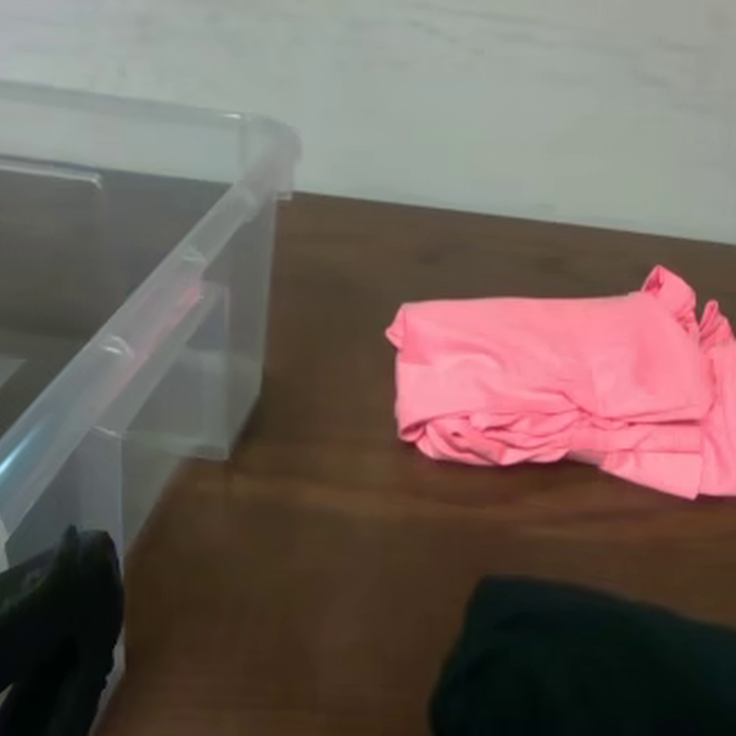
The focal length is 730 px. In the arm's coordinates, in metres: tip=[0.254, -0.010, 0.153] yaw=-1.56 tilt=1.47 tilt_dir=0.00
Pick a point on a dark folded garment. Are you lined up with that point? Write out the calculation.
Dark folded garment: at (640, 658)
Where the gripper would land if it went straight down: below the image
Offset right in the image: about 0.067 m
Offset up in the image: about 0.093 m
Image right, in the arm's axes = (cos(yaw), sin(yaw)) = (cos(-1.56), sin(-1.56)) = (0.011, -1.000)
Image up, in the arm's axes = (-sin(yaw), cos(yaw)) = (1.000, 0.011)
Move = offset right * image right + offset up * image up = 0.067 * (0.011, -1.000) + 0.093 * (1.000, 0.011) = (0.094, -0.066) m
Goal = tip + move = (0.254, -0.010) + (0.094, -0.066) = (0.348, -0.076) m
Length of the move = sqrt(0.094^2 + (-0.066)^2) = 0.115 m
Lined up (within 0.02 m)? 0.115 >= 0.02, so no
